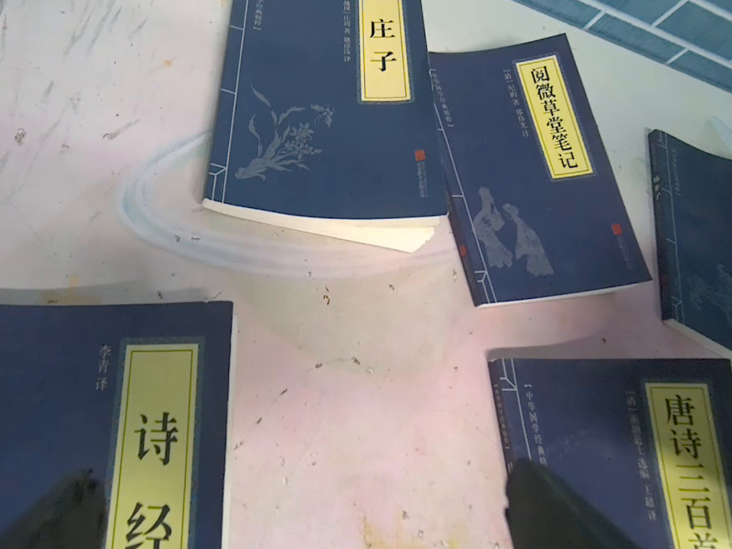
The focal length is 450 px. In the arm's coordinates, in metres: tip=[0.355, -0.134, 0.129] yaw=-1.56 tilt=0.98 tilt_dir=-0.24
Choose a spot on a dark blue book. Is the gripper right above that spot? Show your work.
Dark blue book: at (544, 235)
Spot straight below the gripper: (226, 467)
Gap right in the image ≈ 0.205 m
Gap up in the image ≈ 0.126 m
Image right, in the arm's axes = (cos(yaw), sin(yaw)) = (cos(-1.56), sin(-1.56)) = (0.011, -1.000)
Image up, in the arm's axes = (-sin(yaw), cos(yaw)) = (1.000, 0.011)
Move = gap right × image right + gap up × image up = 0.205 × (0.011, -1.000) + 0.126 × (1.000, 0.011) = (0.128, -0.204) m
Target = tip + move = (0.355, -0.134) + (0.128, -0.204) = (0.483, -0.338) m
Length of the move = √(0.128² + (-0.204)²) = 0.241 m
Lined up (within 0.02 m)? 0.241 ≥ 0.02, so no
